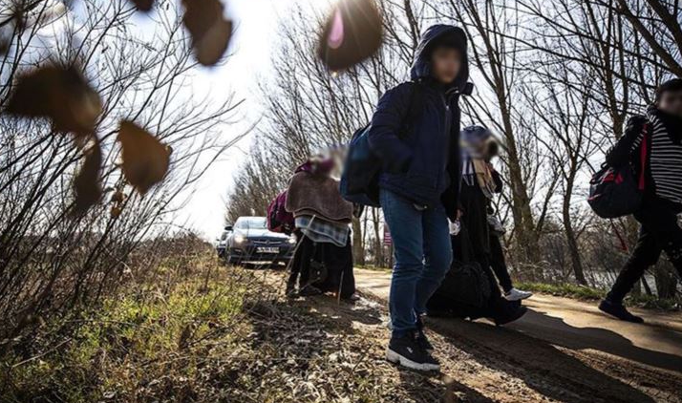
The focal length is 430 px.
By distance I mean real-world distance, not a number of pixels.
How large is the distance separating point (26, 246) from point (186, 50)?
178 cm

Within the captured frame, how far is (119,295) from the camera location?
3848 millimetres

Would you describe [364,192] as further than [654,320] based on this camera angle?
No

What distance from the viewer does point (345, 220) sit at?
4.76m

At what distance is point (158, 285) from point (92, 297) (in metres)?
0.68

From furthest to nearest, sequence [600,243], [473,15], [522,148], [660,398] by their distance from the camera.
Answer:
[600,243]
[522,148]
[473,15]
[660,398]

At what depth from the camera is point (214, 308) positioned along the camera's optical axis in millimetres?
3438

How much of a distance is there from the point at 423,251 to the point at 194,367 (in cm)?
138

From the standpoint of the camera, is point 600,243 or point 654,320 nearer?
point 654,320

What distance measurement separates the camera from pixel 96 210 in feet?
10.5

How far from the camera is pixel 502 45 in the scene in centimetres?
964

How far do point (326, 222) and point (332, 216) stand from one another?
0.10 m

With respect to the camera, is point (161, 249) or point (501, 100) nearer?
point (161, 249)

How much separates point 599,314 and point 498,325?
3.95ft

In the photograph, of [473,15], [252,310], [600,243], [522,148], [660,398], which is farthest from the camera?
[600,243]

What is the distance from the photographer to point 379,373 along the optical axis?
2.14m

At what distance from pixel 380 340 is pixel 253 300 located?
132 centimetres

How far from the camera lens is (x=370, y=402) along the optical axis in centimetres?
183

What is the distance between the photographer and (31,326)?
2.40m

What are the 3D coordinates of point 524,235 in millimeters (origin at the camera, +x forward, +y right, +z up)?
(10195, 4359, -802)

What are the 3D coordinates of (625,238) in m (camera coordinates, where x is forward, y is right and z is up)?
(11.68, 7.69, -0.99)

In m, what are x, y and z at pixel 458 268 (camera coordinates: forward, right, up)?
(3.35, 0.91, -0.53)

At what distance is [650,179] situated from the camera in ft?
10.6
